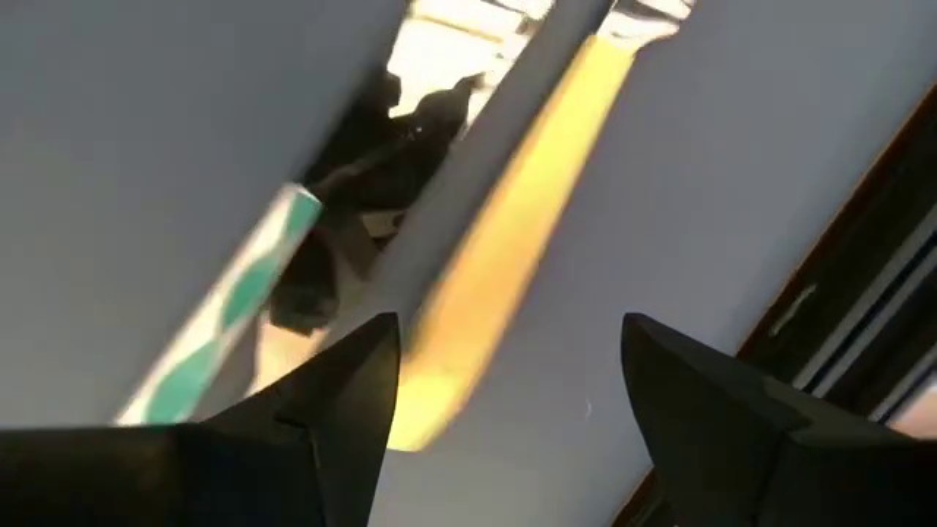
Prompt: to point at the yellow utensil at (504, 233) how must the gripper move in left right and up down
Response: 0.1 cm to the left and 2.2 cm up

